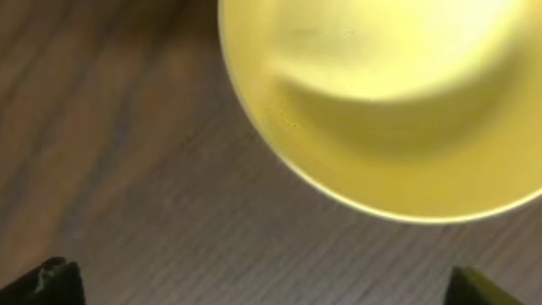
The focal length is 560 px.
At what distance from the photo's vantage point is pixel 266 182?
202 millimetres

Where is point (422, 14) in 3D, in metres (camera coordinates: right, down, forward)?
(0.055, -0.050, 0.198)

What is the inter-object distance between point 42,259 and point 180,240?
0.05m

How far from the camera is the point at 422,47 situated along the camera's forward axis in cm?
19.9

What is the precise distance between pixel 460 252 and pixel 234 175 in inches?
3.36

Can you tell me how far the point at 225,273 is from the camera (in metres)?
0.20

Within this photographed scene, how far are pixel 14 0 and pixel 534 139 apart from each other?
18.6cm

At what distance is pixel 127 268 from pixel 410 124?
114 mm

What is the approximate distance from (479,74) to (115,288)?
5.97 inches

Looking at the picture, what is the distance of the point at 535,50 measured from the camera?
0.19 meters

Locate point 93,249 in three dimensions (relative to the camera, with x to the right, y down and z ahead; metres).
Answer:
(-0.065, 0.035, 0.203)

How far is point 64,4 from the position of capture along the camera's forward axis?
0.20 m

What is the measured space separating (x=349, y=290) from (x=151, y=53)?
0.11 m

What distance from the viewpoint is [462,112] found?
7.78 inches

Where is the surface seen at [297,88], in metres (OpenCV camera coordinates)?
(0.009, -0.023, 0.198)

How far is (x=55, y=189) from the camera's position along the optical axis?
202 mm

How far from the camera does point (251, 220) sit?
20.3 centimetres

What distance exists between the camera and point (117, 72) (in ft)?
0.66
